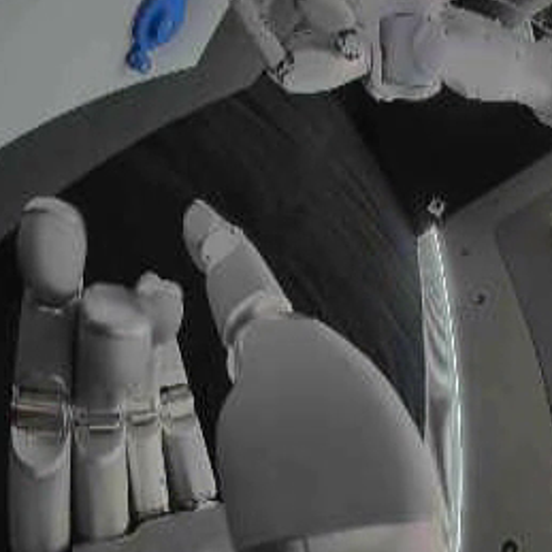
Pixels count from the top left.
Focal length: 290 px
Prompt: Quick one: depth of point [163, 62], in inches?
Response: 12 inches

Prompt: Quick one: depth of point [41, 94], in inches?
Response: 7 inches

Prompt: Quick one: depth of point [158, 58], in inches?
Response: 12 inches

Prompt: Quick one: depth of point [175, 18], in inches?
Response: 9 inches

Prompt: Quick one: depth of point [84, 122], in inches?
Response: 11 inches

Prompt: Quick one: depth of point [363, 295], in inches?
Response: 64 inches

